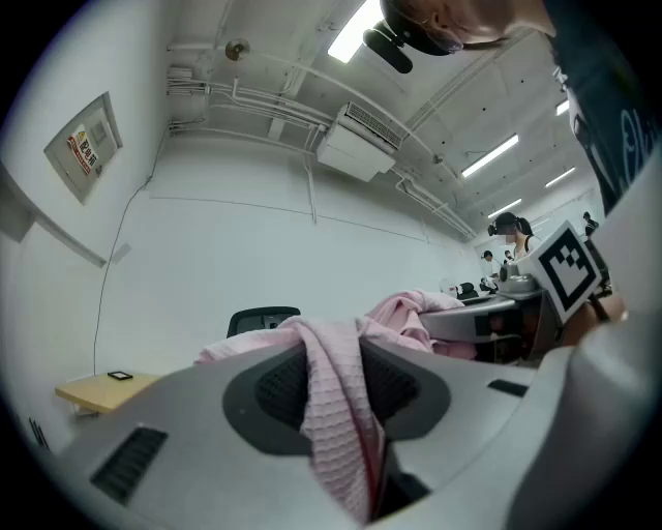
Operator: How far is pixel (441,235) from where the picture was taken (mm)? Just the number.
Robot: 3695
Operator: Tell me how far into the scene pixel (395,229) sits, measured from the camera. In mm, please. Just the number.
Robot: 2552
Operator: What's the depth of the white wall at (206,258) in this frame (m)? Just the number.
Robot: 1.052
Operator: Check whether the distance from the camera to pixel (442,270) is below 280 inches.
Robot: Yes
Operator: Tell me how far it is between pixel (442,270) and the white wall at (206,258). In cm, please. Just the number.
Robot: 404.8
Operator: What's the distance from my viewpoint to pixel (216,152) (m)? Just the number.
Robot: 1.334
